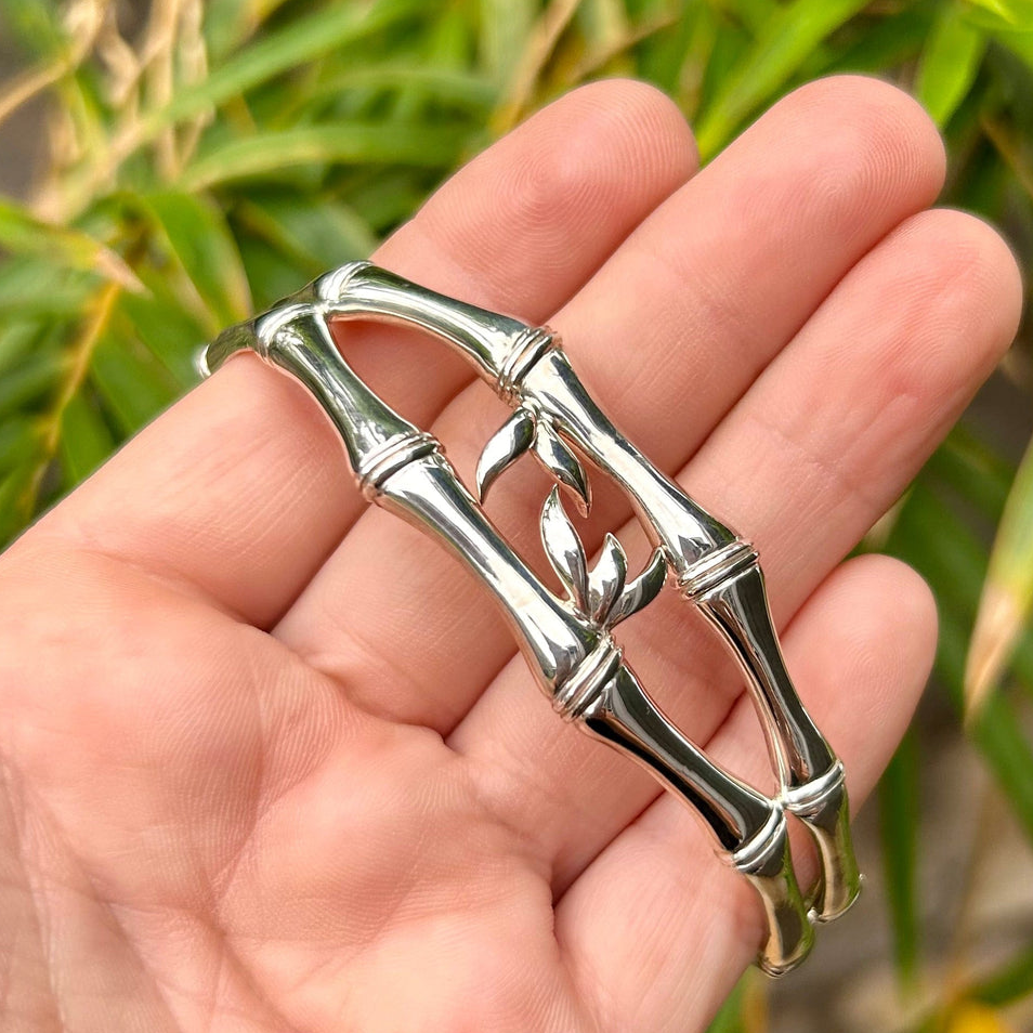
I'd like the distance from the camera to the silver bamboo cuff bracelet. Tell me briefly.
15.0cm or so.

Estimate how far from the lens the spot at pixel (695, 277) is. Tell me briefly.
15.9cm.

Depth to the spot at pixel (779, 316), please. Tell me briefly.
About 16.2cm from the camera.

